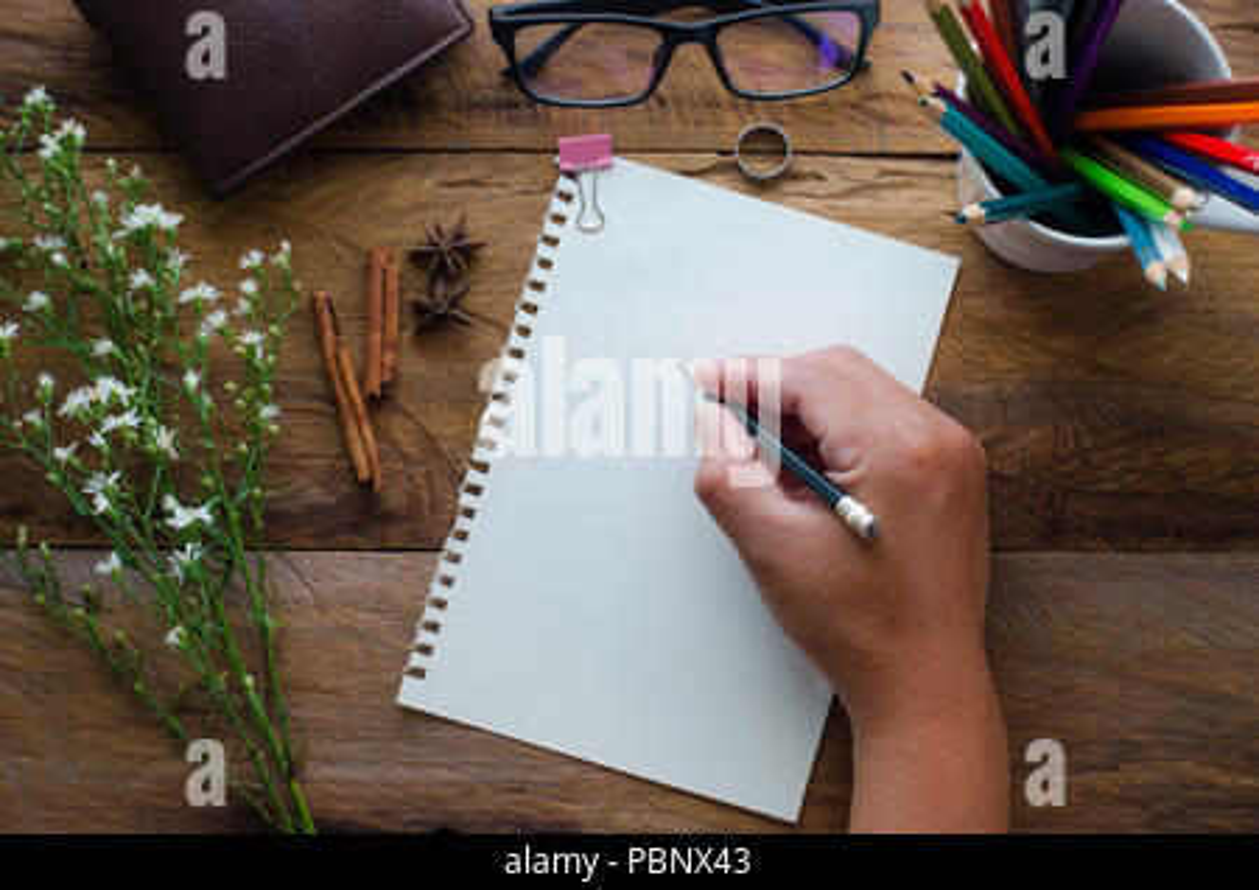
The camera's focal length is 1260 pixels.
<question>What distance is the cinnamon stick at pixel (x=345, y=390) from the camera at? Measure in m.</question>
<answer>Around 0.447 m.</answer>
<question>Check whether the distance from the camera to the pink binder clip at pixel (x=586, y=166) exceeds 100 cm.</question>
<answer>No.</answer>
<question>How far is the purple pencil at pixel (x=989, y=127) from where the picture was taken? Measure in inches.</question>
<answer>Around 15.4 in.</answer>
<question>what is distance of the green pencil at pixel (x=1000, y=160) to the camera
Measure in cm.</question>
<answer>Around 39.5 cm.</answer>
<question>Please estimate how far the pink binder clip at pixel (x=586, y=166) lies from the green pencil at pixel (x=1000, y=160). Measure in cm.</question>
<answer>Around 14.6 cm.</answer>
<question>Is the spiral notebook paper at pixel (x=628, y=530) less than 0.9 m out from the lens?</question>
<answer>Yes.</answer>
